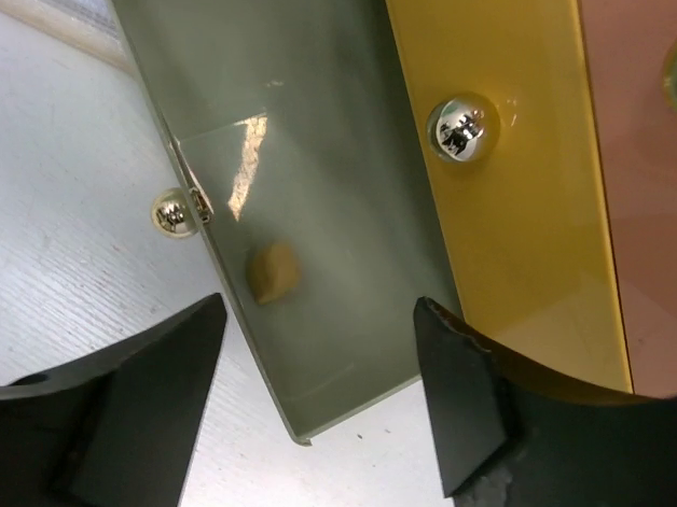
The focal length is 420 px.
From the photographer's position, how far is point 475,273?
0.580 ft

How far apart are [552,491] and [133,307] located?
9.04 inches

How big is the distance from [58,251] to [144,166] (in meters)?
0.064

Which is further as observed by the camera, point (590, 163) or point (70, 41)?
point (70, 41)

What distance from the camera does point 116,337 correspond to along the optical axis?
0.777 feet

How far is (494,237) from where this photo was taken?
0.159 m

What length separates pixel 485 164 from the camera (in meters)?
0.147

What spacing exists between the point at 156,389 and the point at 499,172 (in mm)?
122

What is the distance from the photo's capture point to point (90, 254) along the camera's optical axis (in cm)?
22.7

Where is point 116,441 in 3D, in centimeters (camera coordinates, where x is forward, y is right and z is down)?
(7.7, -4.1, 3.5)

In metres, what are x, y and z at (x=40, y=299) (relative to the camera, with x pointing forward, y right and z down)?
(0.222, -0.159, 0.025)

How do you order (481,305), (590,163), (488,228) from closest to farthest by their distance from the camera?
(590,163) → (488,228) → (481,305)

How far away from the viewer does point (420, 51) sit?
0.150 metres

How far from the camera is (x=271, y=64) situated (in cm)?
22.9

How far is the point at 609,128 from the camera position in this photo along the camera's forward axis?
111mm

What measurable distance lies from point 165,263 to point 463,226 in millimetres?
165

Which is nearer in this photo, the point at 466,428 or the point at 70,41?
the point at 466,428

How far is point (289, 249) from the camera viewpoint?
0.247 m

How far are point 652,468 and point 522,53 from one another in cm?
11.4

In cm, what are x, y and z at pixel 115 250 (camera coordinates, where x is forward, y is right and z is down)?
(23.1, -12.3, -0.2)

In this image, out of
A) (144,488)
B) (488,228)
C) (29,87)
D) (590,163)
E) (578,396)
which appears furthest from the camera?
(29,87)

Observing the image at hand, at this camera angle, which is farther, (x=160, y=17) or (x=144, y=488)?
(x=160, y=17)

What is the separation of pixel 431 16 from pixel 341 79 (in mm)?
102
